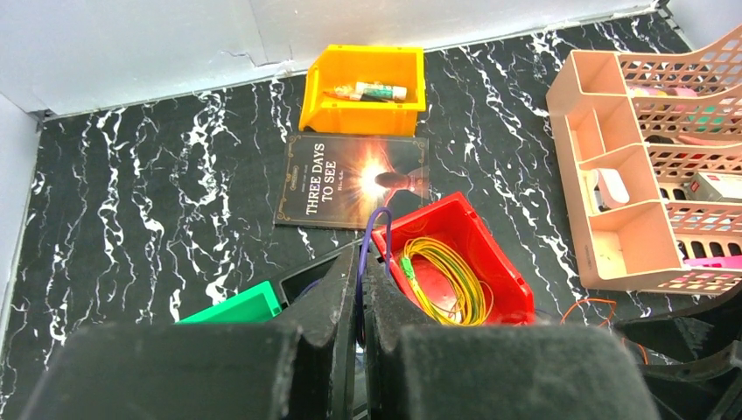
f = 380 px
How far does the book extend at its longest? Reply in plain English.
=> Probably 0.204 m.
